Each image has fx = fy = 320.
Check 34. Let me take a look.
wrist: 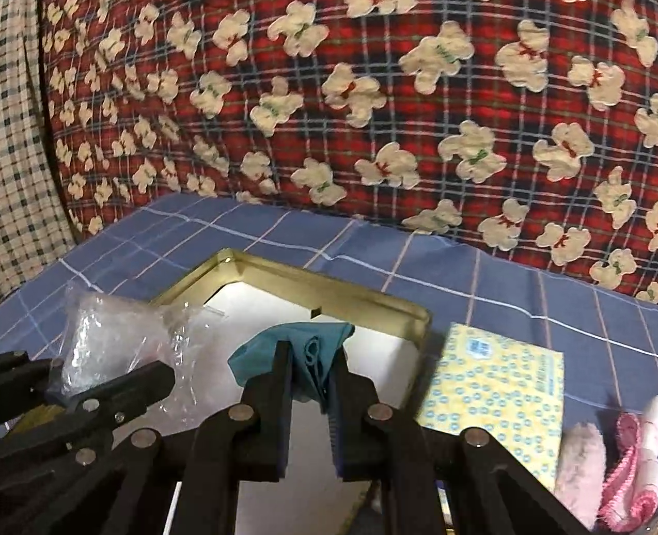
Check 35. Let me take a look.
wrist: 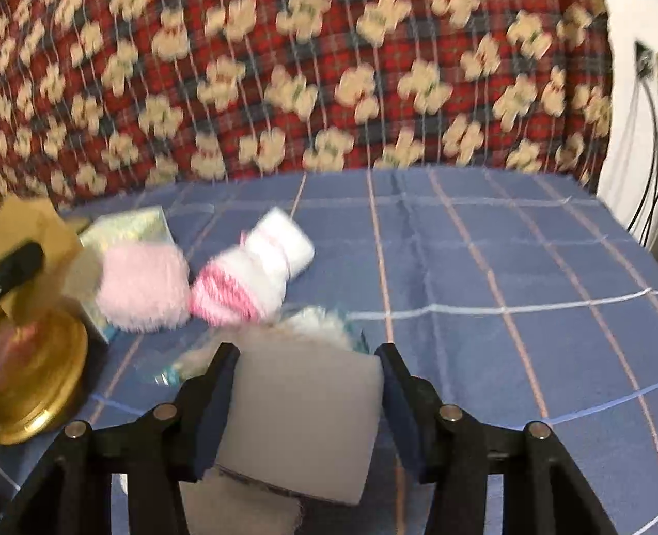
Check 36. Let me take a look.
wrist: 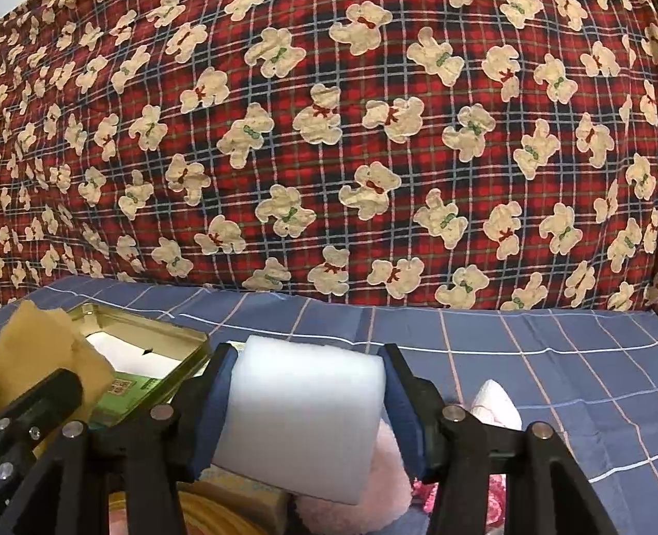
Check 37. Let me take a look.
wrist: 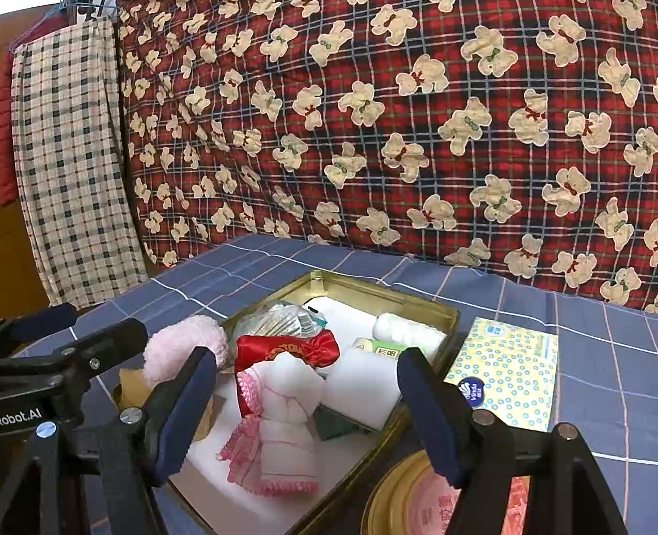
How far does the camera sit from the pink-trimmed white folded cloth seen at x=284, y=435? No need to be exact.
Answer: Approximately 18 centimetres.
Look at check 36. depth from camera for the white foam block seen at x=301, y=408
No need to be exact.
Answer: The white foam block seen at x=301, y=408 sits about 10 centimetres away.
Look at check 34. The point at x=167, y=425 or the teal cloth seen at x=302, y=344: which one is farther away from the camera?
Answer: The point at x=167, y=425, it's more distant.
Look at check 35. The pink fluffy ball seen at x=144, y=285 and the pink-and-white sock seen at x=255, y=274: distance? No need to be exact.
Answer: About 8 centimetres apart.
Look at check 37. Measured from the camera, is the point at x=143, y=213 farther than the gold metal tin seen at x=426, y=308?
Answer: yes
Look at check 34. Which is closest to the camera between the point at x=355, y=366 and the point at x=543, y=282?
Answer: That would be the point at x=355, y=366.
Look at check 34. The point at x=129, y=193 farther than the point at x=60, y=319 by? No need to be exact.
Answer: About 36 centimetres further away.
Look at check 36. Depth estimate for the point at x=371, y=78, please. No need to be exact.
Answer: Depth: 32 centimetres.
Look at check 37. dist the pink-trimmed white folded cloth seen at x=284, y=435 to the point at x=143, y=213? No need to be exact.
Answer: Close to 93 centimetres.
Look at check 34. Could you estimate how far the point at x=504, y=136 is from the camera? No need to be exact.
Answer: Its depth is about 28 centimetres.
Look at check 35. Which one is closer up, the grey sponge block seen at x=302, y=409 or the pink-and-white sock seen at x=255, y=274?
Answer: I'd say the grey sponge block.
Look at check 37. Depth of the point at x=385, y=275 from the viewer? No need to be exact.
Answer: Maybe 48 centimetres.
